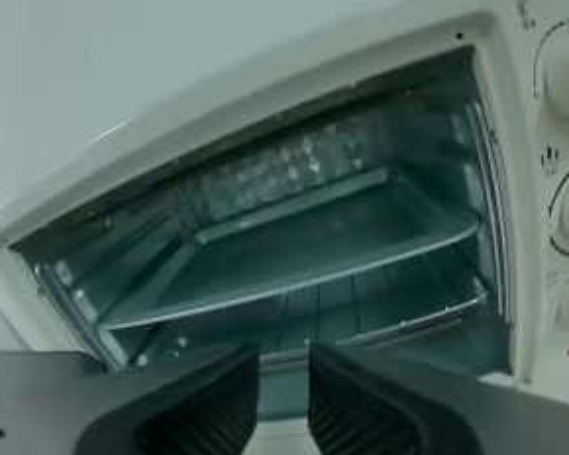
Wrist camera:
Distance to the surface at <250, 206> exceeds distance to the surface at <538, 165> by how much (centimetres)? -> Around 30.0 cm
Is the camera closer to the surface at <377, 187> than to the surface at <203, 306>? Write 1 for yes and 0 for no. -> 0
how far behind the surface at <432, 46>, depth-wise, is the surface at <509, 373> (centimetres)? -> Around 7.1 cm
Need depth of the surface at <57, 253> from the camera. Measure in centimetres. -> Around 21.7 cm
